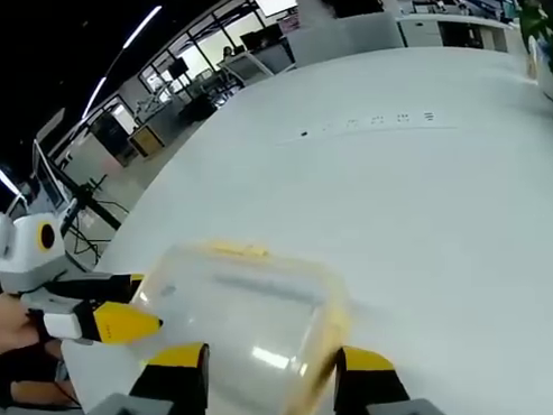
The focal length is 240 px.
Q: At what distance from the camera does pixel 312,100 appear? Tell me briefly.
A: 51 cm from the camera.
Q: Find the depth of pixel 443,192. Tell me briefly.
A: 20 cm from the camera.
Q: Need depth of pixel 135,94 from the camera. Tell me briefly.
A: Roughly 463 cm from the viewpoint.
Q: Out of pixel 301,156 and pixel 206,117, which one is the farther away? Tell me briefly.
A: I'd go with pixel 206,117.
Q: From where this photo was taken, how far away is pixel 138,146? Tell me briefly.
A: 411 cm, roughly.
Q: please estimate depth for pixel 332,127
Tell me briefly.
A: Roughly 38 cm.
